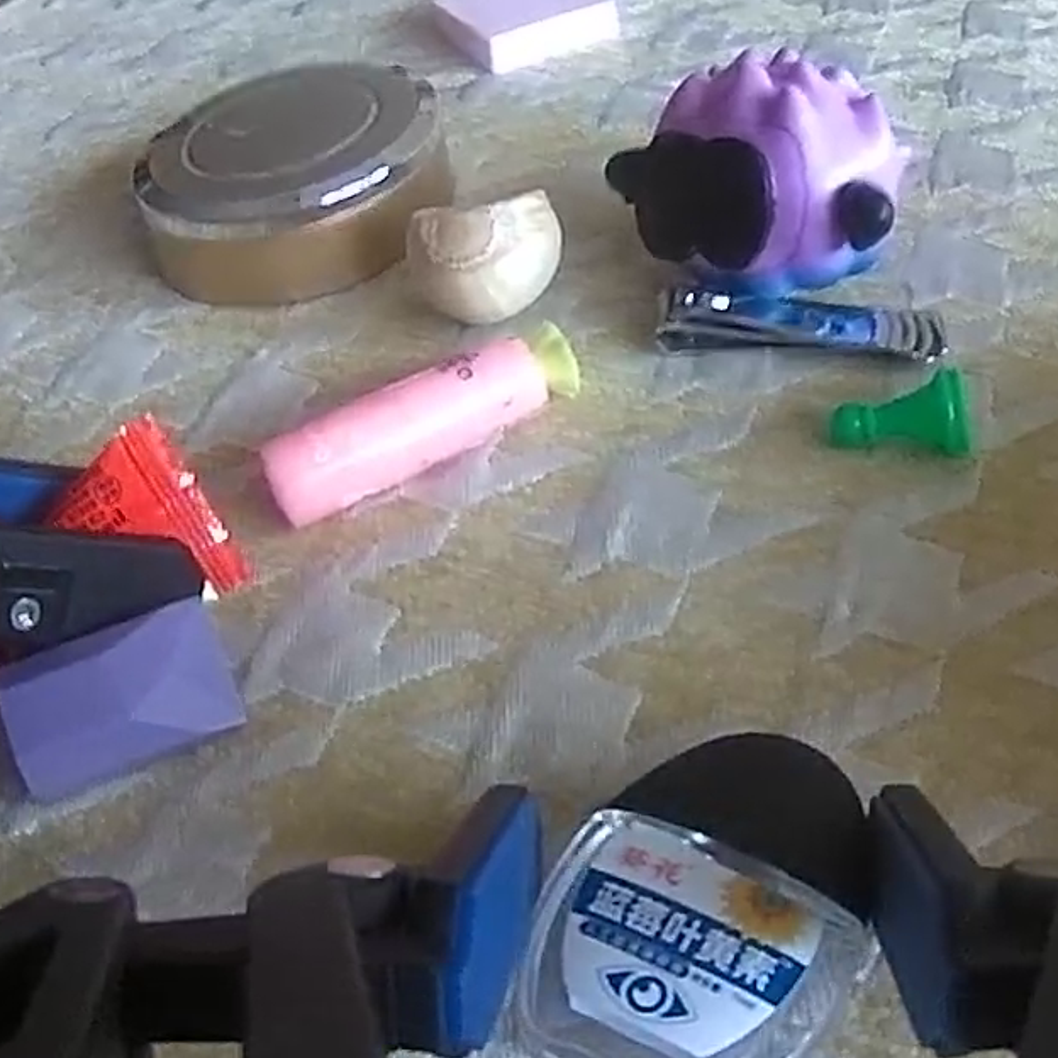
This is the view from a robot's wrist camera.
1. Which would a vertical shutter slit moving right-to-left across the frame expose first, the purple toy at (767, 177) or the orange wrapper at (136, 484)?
the purple toy
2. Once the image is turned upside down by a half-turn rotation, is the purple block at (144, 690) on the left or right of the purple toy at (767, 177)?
right
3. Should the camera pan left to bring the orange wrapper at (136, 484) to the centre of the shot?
yes
